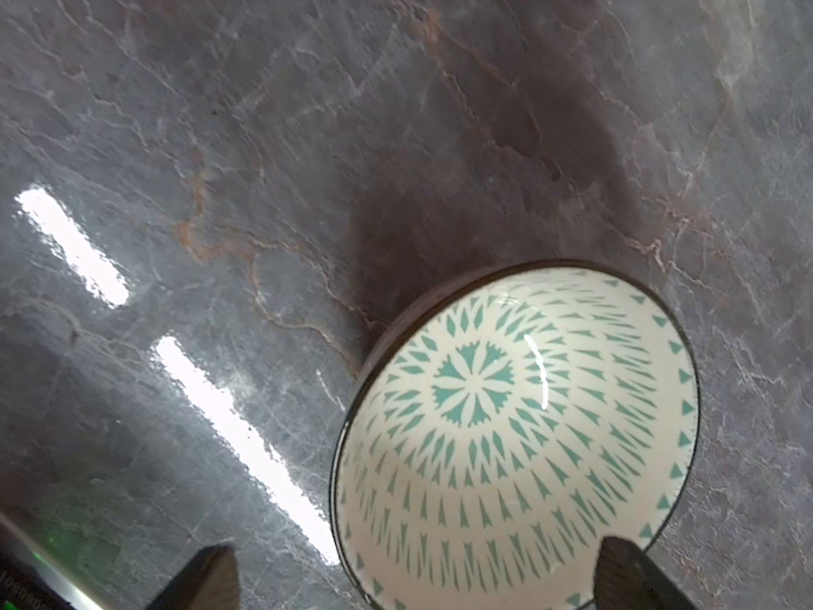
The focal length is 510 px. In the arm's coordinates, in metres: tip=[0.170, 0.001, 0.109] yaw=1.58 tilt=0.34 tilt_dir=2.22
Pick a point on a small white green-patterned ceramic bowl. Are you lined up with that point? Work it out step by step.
Small white green-patterned ceramic bowl: at (513, 449)
Where the gripper would land: (341, 347)
Offset right in the picture ≈ 0.065 m
Offset up in the picture ≈ -0.044 m
Picture right, in the arm's axes = (cos(yaw), sin(yaw)) = (cos(1.58), sin(1.58)) = (-0.009, 1.000)
Picture up, in the arm's axes = (-sin(yaw), cos(yaw)) = (-1.000, -0.009)
Move = offset right · picture right + offset up · picture up = 0.065 · (-0.009, 1.000) + (-0.044) · (-1.000, -0.009) = (0.043, 0.065) m
Target = tip + move = (0.170, 0.001) + (0.043, 0.065) = (0.213, 0.066) m
Distance to move = √(0.043² + 0.065²) = 0.078 m
Lined up (within 0.02 m)? 0.078 ≥ 0.02, so no
